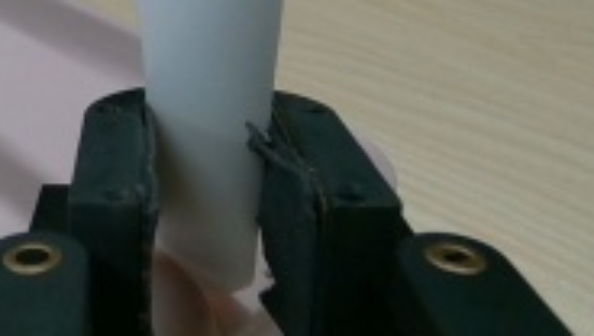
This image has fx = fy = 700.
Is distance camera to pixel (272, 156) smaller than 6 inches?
Yes

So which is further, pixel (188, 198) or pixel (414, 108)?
pixel (414, 108)

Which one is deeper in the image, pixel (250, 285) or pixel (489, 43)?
pixel (489, 43)

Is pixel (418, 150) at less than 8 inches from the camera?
No

